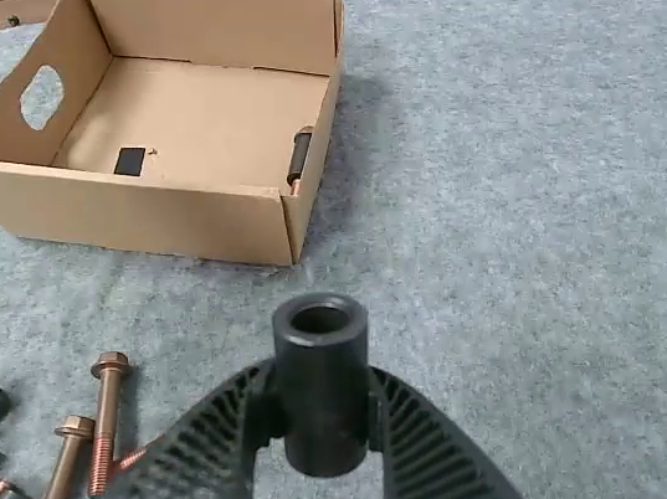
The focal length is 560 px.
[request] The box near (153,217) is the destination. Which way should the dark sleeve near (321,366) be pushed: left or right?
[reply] left
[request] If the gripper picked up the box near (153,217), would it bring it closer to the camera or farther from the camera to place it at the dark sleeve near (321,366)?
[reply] closer
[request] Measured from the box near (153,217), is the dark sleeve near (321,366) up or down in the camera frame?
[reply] down
